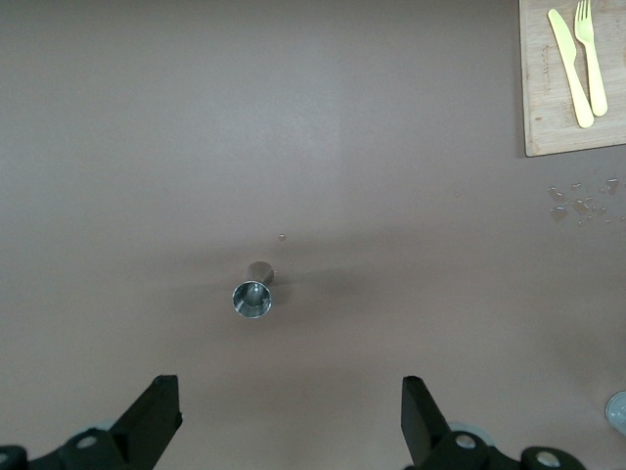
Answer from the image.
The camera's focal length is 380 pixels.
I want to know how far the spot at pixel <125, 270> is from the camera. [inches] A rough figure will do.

About 22 in

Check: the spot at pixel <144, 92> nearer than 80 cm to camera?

Yes

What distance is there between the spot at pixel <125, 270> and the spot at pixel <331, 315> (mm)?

About 317 mm

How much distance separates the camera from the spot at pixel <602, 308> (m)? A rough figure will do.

About 0.63 m

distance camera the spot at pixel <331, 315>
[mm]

About 597 mm

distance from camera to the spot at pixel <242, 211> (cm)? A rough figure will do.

About 56 cm

